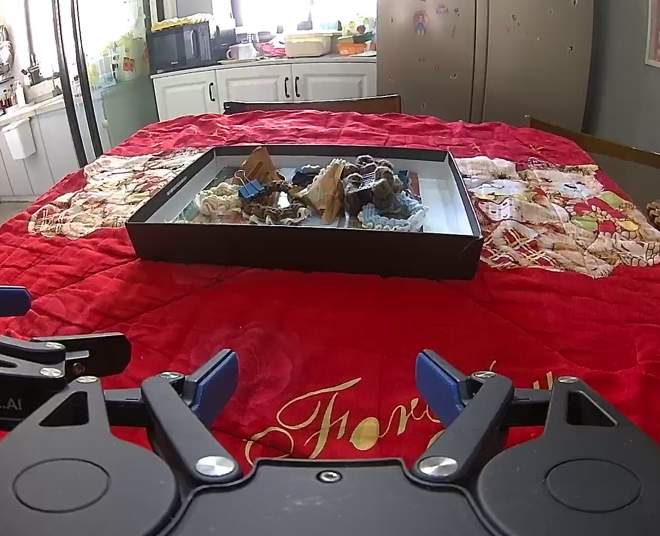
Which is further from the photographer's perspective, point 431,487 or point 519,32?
point 519,32

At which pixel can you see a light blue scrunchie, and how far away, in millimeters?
(392, 214), 371 millimeters

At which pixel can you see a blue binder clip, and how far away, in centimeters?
[251, 191], 39.6 centimeters

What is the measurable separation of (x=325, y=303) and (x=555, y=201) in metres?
0.341

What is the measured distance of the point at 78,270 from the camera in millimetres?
335

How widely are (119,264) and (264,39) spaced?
2164 millimetres

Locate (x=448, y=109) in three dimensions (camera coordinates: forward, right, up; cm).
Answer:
(142.4, 49.0, 65.3)

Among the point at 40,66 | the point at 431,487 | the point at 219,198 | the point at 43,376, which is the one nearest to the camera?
the point at 431,487

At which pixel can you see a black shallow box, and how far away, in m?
[306,250], 0.312 m

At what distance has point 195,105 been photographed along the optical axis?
2013 millimetres

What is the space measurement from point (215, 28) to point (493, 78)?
1.522 m

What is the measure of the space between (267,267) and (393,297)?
11.2 cm

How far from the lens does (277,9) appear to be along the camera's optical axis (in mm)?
2014

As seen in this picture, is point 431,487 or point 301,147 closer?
point 431,487

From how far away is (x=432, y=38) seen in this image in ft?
4.173

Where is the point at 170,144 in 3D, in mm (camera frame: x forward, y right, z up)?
(657, -306, 235)

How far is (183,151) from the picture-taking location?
0.614m

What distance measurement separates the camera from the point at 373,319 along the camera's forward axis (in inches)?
10.76

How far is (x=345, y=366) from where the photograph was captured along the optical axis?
9.42 inches

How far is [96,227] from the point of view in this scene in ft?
1.347
